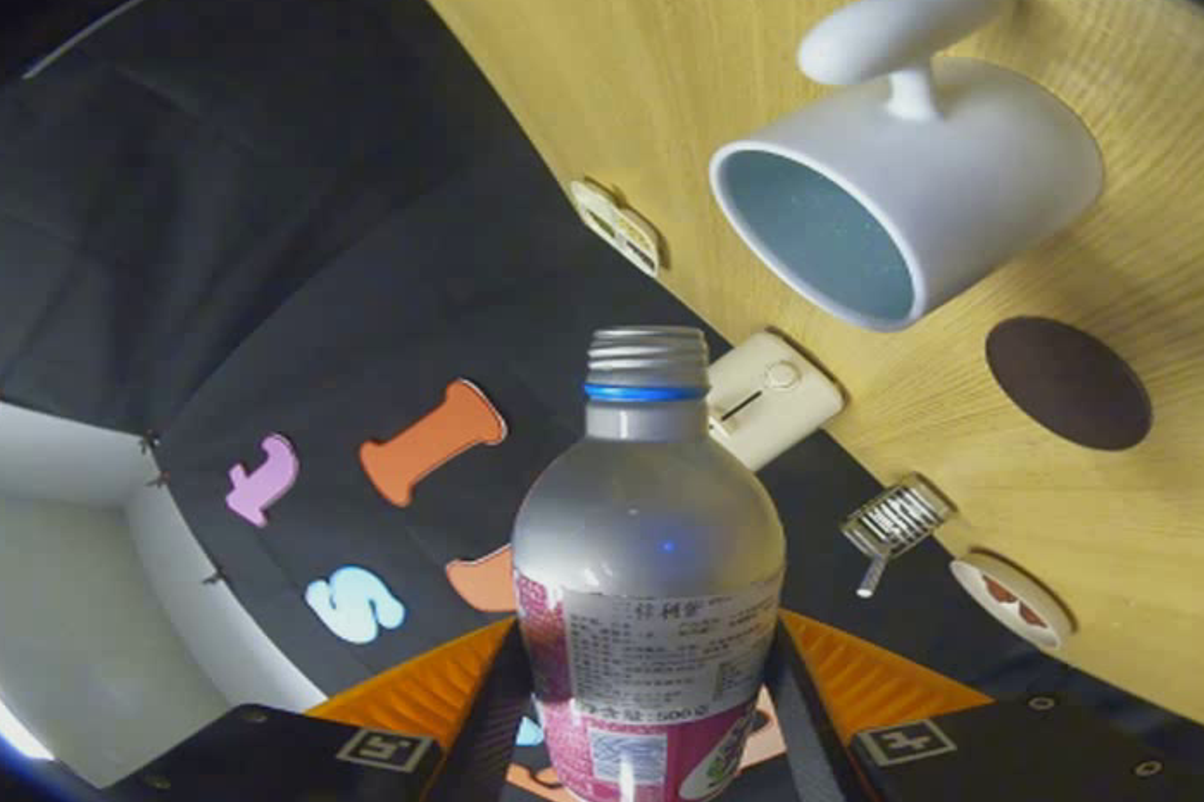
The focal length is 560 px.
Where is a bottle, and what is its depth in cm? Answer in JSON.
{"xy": [649, 557], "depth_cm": 10.3}
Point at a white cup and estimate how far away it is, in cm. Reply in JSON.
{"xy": [906, 195], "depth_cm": 8.3}
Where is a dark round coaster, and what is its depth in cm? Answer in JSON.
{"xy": [1066, 383], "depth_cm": 19.1}
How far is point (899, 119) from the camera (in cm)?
8.4
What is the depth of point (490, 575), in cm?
92.8
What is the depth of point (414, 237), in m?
0.909
